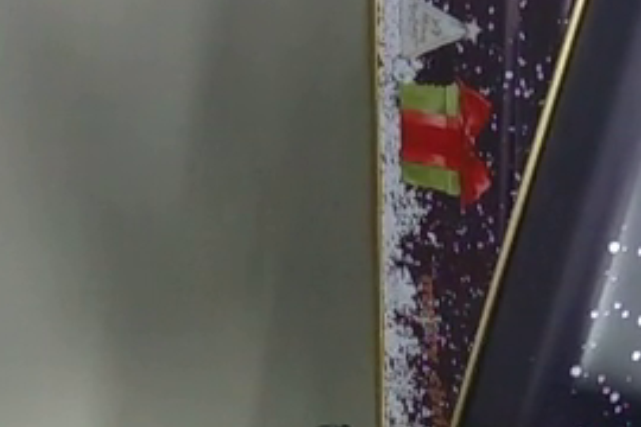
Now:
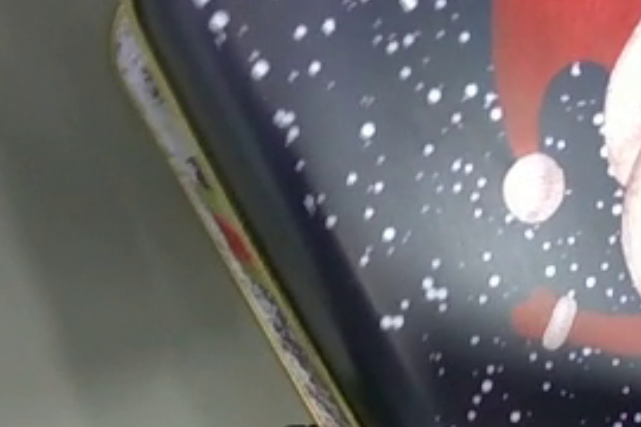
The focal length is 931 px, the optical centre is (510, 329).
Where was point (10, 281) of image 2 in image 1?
[249, 323]
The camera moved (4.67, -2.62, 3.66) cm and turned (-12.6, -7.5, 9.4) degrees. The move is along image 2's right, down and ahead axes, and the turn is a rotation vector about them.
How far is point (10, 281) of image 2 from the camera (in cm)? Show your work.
In image 1: (249, 323)
Lens distortion: small
With the camera's turn undone = (249, 323) rotated by (12.6, 7.5, -9.4) degrees = (358, 151)
Parallax in x = 358 - 10 = 348 px
Pixels from centre = 358 - 510 = -152 px
Depth = (focal length * move right - pixels from centre * move ahead) / parallax = (931 * 4.67 - (-152) * 3.66) / 348 = (4347.77 - (-556.32)) / 348 = 4904.09 / 348 = 14.1 cm
